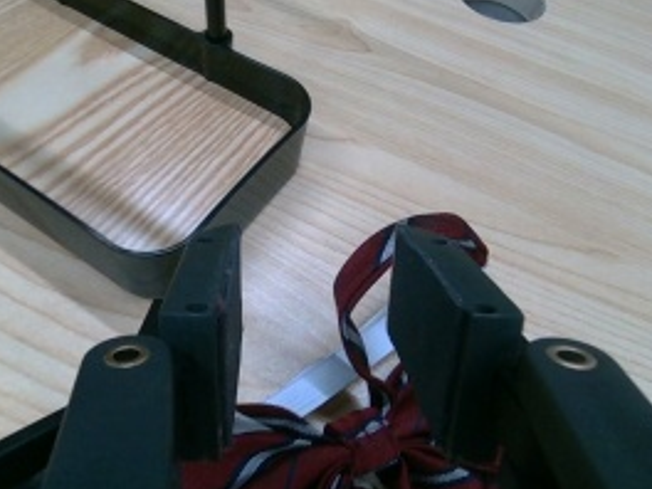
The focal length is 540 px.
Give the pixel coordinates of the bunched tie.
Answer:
[344,475]

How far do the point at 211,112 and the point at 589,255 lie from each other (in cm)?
16.2

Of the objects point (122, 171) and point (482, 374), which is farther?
point (122, 171)

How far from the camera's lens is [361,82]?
260 millimetres

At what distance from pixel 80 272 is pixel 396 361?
11.4 cm

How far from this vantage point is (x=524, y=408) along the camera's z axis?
7.1cm

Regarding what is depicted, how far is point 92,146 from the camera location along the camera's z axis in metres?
0.203

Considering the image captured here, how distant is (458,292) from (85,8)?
0.241 metres

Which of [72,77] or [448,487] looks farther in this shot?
[72,77]

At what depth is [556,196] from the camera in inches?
9.30

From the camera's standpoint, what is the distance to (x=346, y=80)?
0.852 feet

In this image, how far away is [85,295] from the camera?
0.178 m

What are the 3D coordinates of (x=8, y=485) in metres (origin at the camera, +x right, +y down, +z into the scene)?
(-0.037, 0.028, 0.059)

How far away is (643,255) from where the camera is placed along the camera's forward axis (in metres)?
0.225

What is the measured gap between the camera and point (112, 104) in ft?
0.713

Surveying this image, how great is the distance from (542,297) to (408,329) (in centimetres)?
12.9

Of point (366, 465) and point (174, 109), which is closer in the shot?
point (366, 465)

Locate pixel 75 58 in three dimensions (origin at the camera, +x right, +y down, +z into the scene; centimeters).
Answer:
(-11.1, -8.3, 22.9)
